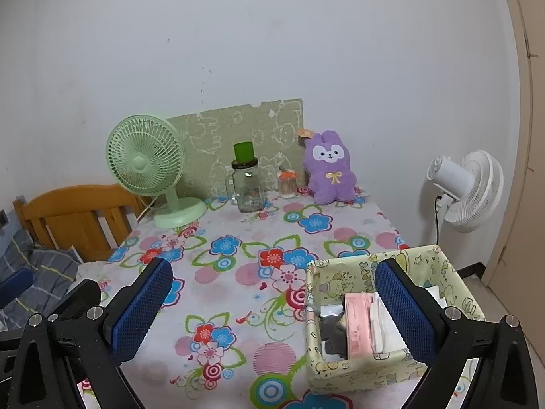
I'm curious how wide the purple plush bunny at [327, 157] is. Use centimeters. 11.8 centimeters
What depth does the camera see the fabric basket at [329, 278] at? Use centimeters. 30.5 centimeters
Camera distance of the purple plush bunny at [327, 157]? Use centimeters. 66.5 centimeters
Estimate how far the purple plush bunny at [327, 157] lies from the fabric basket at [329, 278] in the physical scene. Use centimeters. 42.2 centimeters
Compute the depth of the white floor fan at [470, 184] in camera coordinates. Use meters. 0.593 meters
